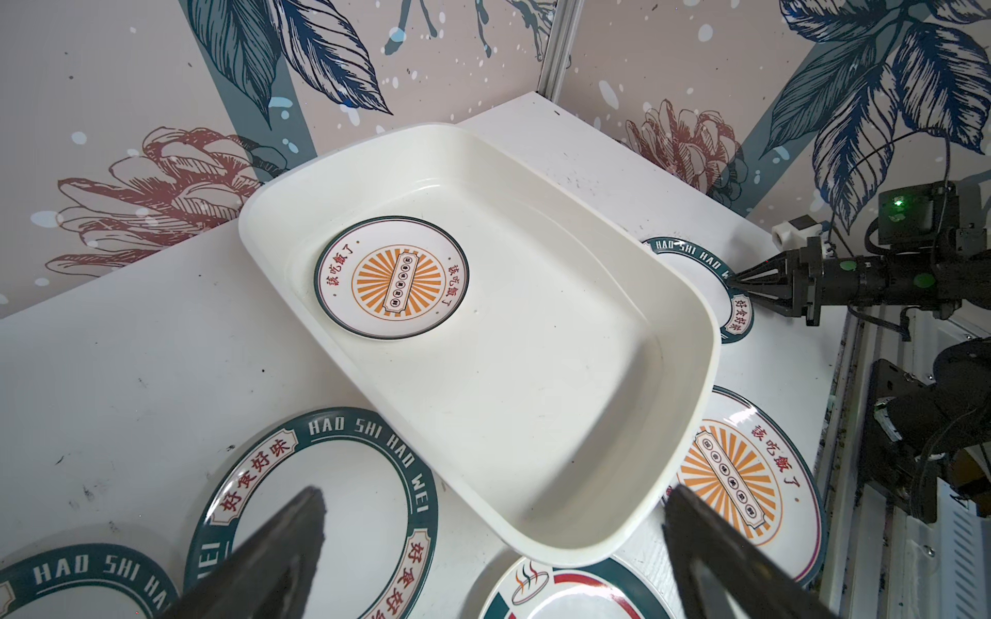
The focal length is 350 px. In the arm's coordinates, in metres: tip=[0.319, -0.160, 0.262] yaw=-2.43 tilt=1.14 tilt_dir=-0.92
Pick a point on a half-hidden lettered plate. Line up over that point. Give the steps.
Half-hidden lettered plate: pixel (538, 591)
Spot straight below the gripper: (452, 568)
Gap right in the picture ≈ 0.071 m
Gap up in the picture ≈ -0.015 m
Picture right, in the arm's axes = (cos(yaw), sin(yaw)) = (cos(-2.43), sin(-2.43)) = (-0.757, -0.653)
Picture up, in the arm's axes = (-sin(yaw), cos(yaw)) = (0.653, -0.757)
Move = gap right × picture right + gap up × picture up = 0.071 × (-0.757, -0.653) + (-0.015) × (0.653, -0.757) = (-0.064, -0.035) m
Goal = tip + move = (0.319, -0.160) + (-0.064, -0.035) = (0.255, -0.195) m
Length of the move = √((-0.064)² + (-0.035)²) = 0.073 m
Lined up already (within 0.02 m)? 0.073 ≥ 0.02, so no
